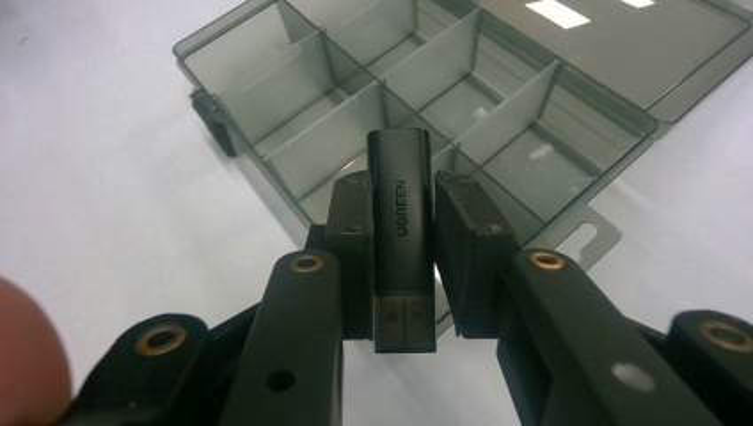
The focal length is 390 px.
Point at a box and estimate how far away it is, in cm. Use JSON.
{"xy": [427, 80], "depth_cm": 20.0}
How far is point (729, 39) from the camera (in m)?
0.210
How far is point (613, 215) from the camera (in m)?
0.180
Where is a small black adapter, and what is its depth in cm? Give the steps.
Location: (404, 233)
Opposite edges: (398, 130), (405, 352)
Apparent span = sqrt((405 - 398)**2 + (352 - 130)**2) = 222 px
True span ~ 6.2 cm
Depth = focal length * true span / apparent span = 390 * 6.2 / 222 = 10.9 cm
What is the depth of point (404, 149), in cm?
11.3
